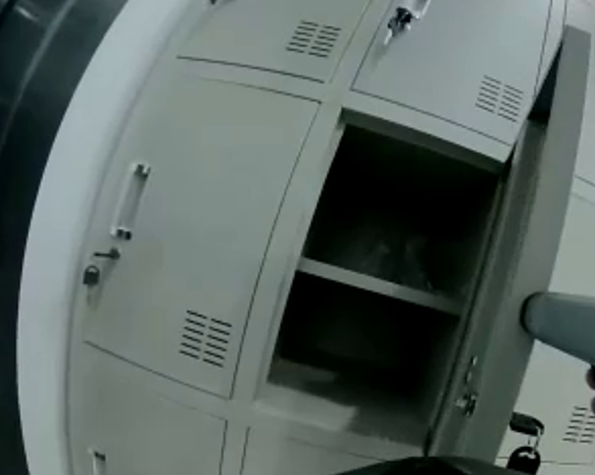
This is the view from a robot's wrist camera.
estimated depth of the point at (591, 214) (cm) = 31.6
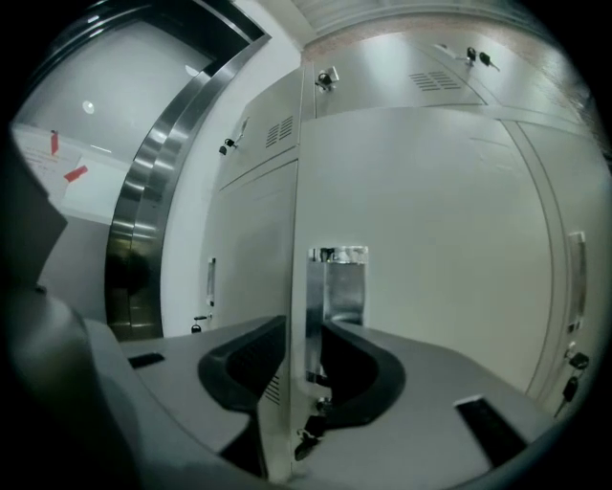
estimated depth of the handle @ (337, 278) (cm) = 14.4
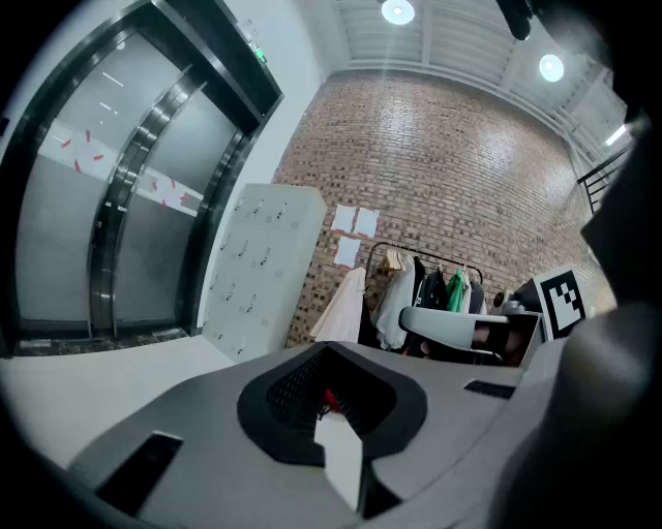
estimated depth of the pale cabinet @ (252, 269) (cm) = 135.2
